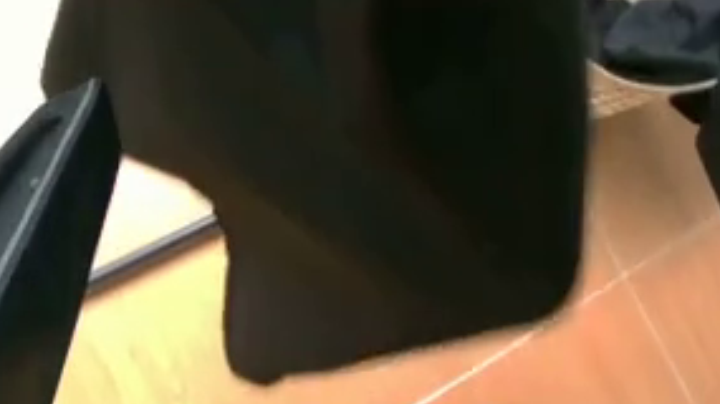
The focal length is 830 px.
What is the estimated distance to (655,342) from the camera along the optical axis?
4.176 feet

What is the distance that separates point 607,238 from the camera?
126.4 cm

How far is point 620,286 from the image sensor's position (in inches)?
49.65

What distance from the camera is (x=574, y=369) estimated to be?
4.017 ft

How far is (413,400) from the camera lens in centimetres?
114.8

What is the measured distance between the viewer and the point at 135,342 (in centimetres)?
105.4

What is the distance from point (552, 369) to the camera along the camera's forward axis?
1.215 meters

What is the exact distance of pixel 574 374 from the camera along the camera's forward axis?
48.19 inches

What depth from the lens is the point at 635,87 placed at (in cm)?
110.4

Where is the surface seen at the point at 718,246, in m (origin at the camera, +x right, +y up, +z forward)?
(0.571, -0.069, 1.321)
